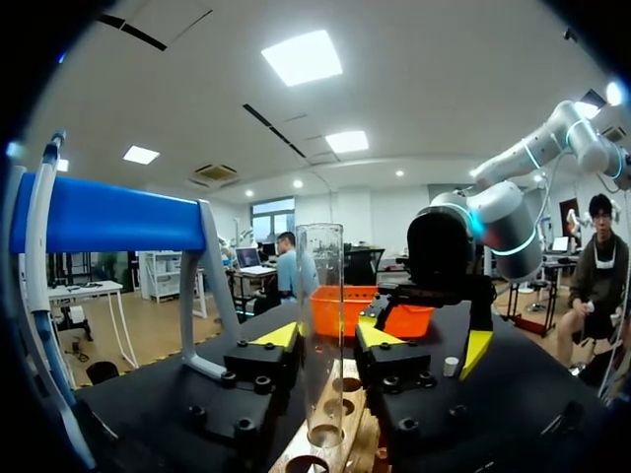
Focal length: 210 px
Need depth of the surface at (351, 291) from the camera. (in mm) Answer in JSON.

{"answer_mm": 562}

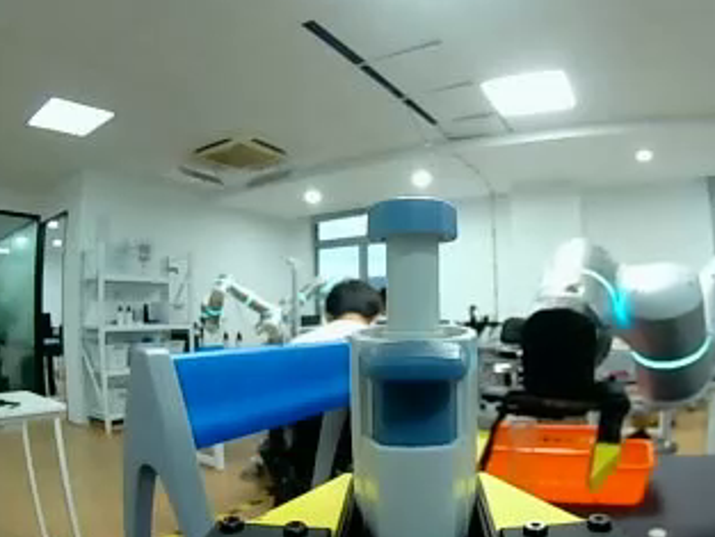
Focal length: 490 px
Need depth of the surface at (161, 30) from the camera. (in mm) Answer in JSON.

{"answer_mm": 2412}

